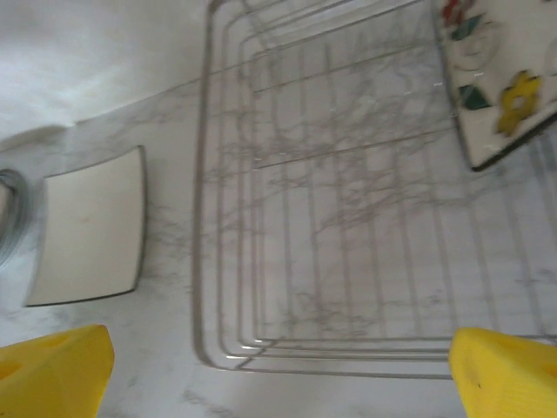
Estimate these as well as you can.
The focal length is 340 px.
[request] How far does the spot at [35, 217] lie from the point of view of this shot in mm?
[reply] 597 millimeters.
[request] How far from the flat square plate seen at [91, 226] is the flowered plate seen at [500, 83] in mm?
[reply] 554 millimeters.
[request] Estimate how far from the lens the rack seen at [348, 219] is. Report lengths in mm.
[reply] 378 millimeters.
[request] Tell me how far into the scene the flat square plate seen at [91, 226] sits, measured from the camera. Report lengths in mm.
[reply] 532 millimeters.
[request] please estimate depth for the flowered plate seen at [500, 83]
Report lengths in mm.
[reply] 281 millimeters.
[request] What depth does the camera see the spot at [365, 368] at in mm?
[reply] 332 millimeters.
[request] I want to know how far the rack seen at [348, 219] is from the spot at [477, 324]. Report lengths in mm.
[reply] 156 millimeters.
[request] How far is the spot at [153, 199] from the spot at [223, 105] in mm?
[reply] 170 millimeters.
